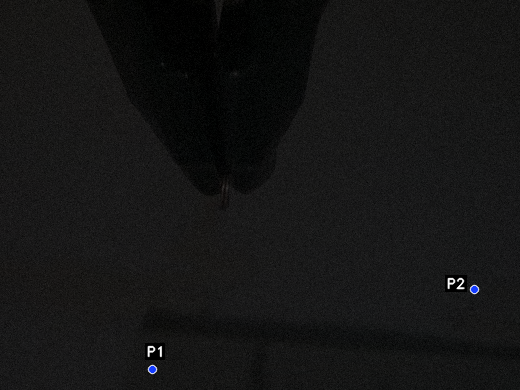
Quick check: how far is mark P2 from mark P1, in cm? 25.6 cm
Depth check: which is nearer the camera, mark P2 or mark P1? mark P1
